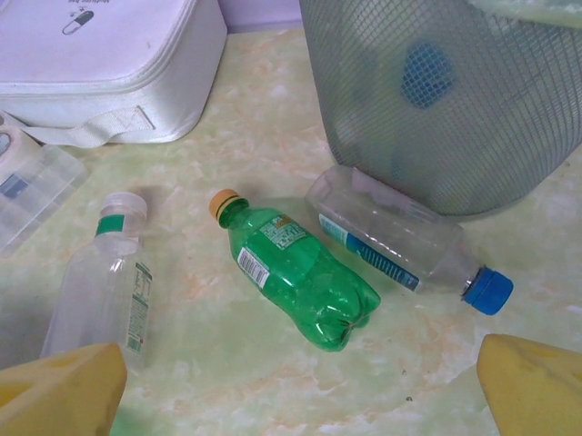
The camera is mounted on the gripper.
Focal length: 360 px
Query: Report fingertip-to-yellow cap range. Roughly is fine. Write numbers in words.
Result: twenty-three centimetres
Query: Is my end effector aligned on the green bottle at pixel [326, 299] inside 3.4 centimetres? Answer yes or no.
Result: no
